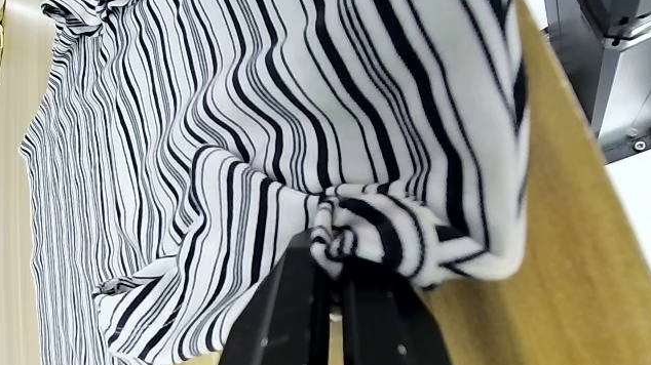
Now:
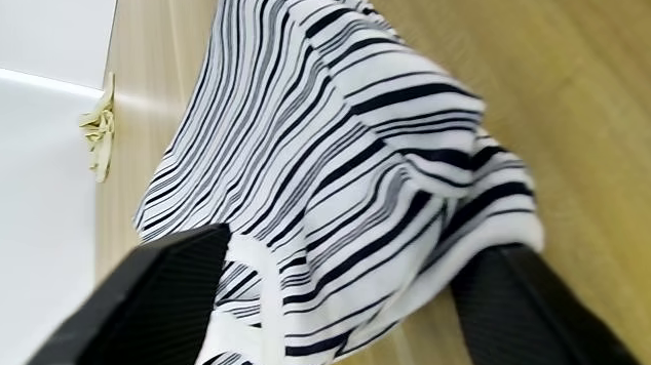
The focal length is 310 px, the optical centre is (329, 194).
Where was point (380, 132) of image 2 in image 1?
moved
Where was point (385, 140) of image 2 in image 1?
moved
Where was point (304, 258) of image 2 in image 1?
moved
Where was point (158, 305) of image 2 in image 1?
on the gripper
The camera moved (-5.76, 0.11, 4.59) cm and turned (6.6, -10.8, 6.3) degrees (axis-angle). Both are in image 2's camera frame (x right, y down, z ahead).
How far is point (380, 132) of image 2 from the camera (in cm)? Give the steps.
Same point in image 1: it moved, so can't triangulate
Depth by eye ≈ 10.8 cm
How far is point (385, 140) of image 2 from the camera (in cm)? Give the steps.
Same point in image 1: it moved, so can't triangulate
Depth by eye ≈ 10.6 cm
